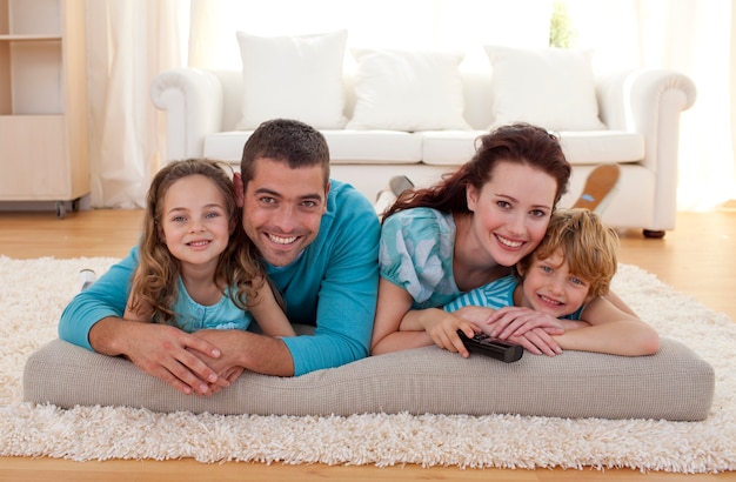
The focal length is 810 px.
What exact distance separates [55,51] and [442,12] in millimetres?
2460

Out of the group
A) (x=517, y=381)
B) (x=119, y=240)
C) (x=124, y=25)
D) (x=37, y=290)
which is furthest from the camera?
(x=124, y=25)

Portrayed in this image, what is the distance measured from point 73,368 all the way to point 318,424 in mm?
532

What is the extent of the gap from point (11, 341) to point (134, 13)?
3.39 metres

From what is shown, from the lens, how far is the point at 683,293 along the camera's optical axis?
9.82ft

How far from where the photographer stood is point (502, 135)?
189 cm

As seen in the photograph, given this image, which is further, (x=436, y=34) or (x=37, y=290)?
(x=436, y=34)

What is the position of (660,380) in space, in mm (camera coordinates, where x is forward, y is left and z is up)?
(1700, -611, -291)

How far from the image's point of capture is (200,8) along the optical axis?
5117 millimetres

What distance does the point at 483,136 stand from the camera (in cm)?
196

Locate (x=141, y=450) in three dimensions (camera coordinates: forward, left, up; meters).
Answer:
(1.52, 0.42, -0.39)

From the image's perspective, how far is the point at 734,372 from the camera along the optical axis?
6.73 ft

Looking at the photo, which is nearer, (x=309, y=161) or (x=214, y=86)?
(x=309, y=161)

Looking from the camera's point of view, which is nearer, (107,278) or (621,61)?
(107,278)

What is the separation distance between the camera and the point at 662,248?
3.99m

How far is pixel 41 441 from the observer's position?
154 centimetres

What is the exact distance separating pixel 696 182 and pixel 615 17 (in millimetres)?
1203

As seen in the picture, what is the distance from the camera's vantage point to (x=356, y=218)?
1.95 meters

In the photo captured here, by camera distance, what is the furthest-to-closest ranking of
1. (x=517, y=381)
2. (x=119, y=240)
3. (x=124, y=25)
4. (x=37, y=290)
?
1. (x=124, y=25)
2. (x=119, y=240)
3. (x=37, y=290)
4. (x=517, y=381)

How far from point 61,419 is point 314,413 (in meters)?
0.50

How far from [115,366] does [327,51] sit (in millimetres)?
3170

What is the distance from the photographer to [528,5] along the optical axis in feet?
17.1

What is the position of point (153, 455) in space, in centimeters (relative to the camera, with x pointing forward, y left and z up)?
(151, 40, -40)
